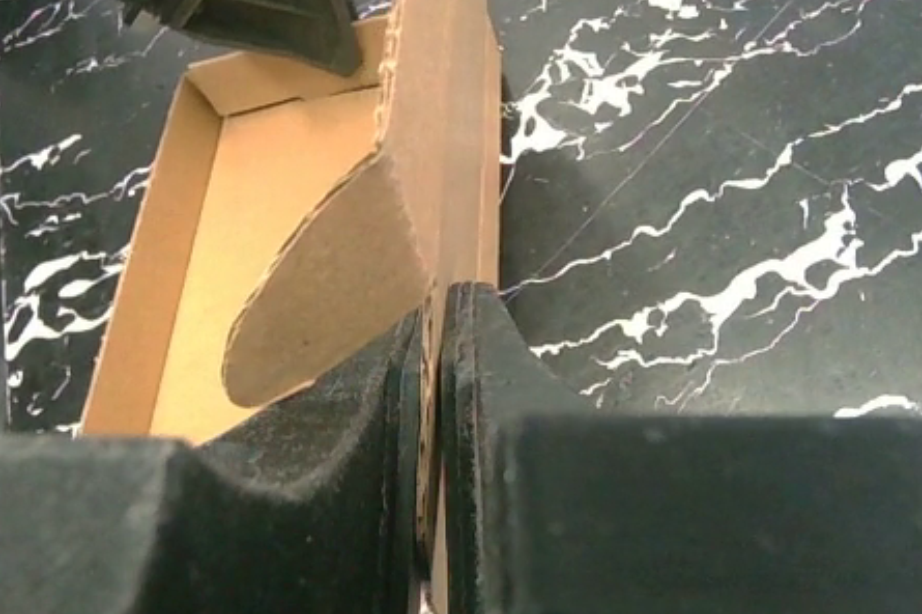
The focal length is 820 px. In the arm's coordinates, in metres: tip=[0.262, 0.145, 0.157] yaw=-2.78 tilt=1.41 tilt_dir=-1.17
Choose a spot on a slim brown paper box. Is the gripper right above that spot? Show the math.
Slim brown paper box: pixel (249, 247)
Spot straight below the gripper: (548, 467)
Error right in the image: about -0.118 m
Error up in the image: about 0.094 m
Image right, in the arm's axes = (cos(yaw), sin(yaw)) = (cos(-2.78), sin(-2.78)) = (-0.935, -0.354)
Image up, in the arm's axes = (-sin(yaw), cos(yaw)) = (0.354, -0.935)
Move = error right * image right + error up * image up = -0.118 * (-0.935, -0.354) + 0.094 * (0.354, -0.935) = (0.144, -0.046) m
Target = tip + move = (0.262, 0.145) + (0.144, -0.046) = (0.406, 0.099) m
Distance to move = sqrt(0.144^2 + (-0.046)^2) = 0.151 m
Lined up (within 0.02 m)? 0.151 >= 0.02, so no
